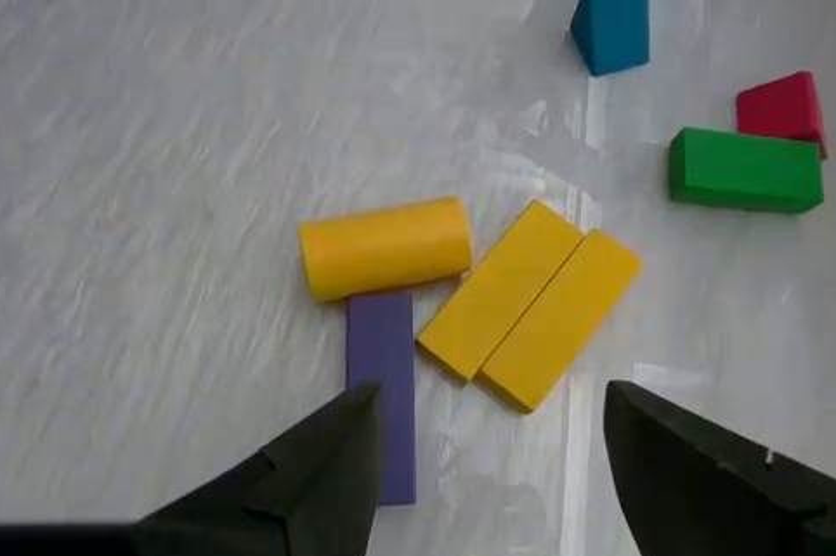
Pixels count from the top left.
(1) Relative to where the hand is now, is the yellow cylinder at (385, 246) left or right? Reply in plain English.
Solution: The yellow cylinder at (385, 246) lies to the gripper's left.
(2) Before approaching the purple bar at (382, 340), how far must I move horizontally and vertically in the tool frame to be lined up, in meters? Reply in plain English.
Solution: The sideways and vertical offset from the gripper's axis to the purple bar at (382, 340) is 0.028 m to the left and 0.025 m down.
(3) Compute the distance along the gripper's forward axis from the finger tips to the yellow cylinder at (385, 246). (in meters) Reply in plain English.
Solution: Depth-wise, along the approach, the yellow cylinder at (385, 246) lies in front of the fingers by 0.099 m.
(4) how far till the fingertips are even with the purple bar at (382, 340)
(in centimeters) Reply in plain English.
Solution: Along the tool axis, the purple bar at (382, 340) sits beyond the tool tip by 9.0 cm.
